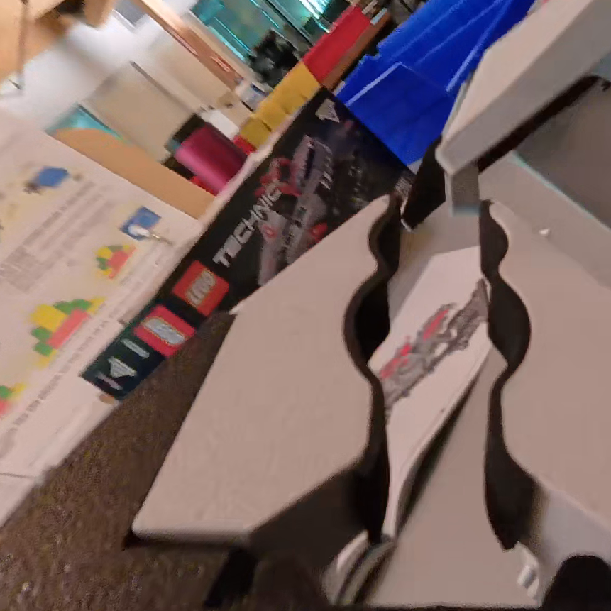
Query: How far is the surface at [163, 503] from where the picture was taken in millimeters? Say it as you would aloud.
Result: Seventy-four millimetres.
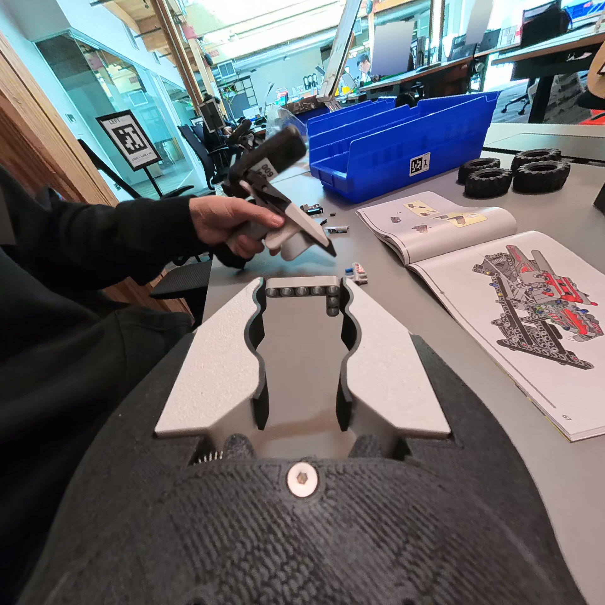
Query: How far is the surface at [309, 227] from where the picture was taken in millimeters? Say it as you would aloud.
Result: Two hundred eighty-seven millimetres.
